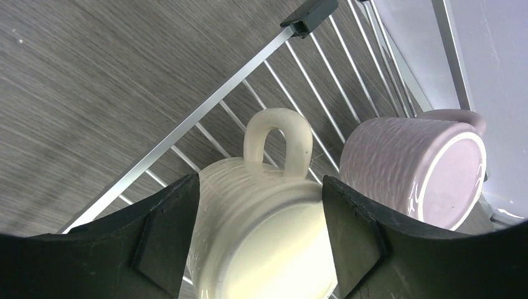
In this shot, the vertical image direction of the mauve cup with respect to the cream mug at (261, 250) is up.
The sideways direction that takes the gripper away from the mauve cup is left.
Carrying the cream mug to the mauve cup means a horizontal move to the right in the frame.
